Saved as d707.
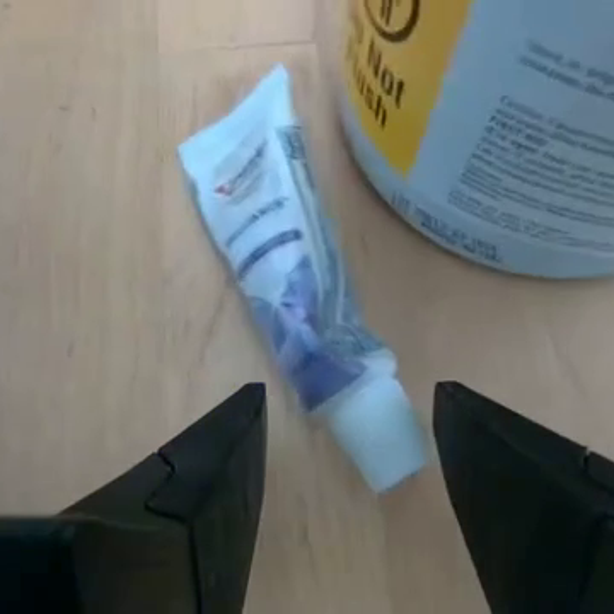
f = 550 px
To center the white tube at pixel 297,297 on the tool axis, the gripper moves 10 millimetres to the left and 18 millimetres up.
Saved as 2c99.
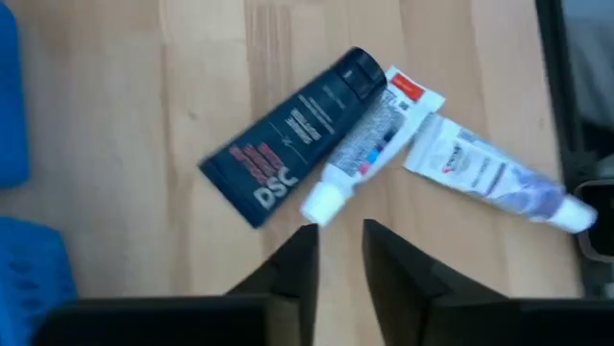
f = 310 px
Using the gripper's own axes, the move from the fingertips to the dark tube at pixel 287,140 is 21 millimetres to the left, 19 millimetres up and 56 millimetres forward.
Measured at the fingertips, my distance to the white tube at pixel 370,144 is 62 millimetres.
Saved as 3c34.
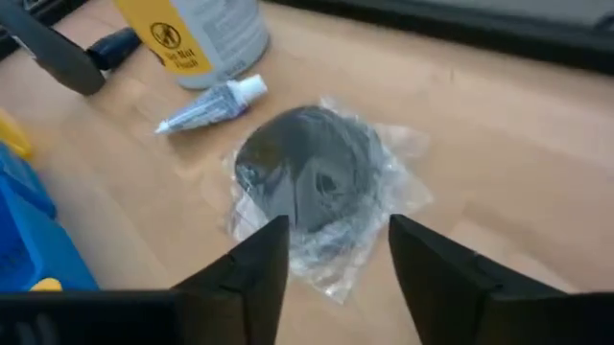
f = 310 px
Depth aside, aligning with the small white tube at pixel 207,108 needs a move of 91 millimetres to the left and 18 millimetres up.
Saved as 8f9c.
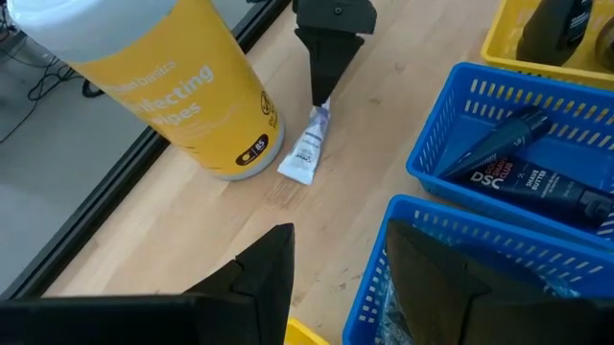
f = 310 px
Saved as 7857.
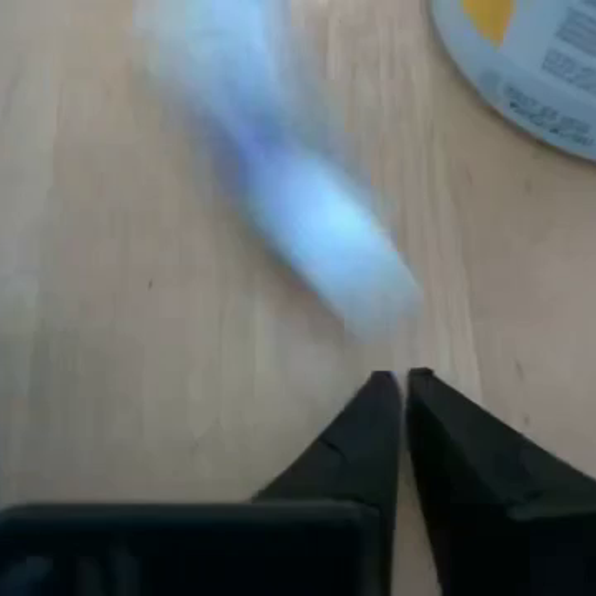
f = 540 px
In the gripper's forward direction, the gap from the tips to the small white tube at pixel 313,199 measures 15 millimetres.
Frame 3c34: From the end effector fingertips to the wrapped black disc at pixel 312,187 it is 78 millimetres.
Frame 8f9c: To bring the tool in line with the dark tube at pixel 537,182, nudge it right.
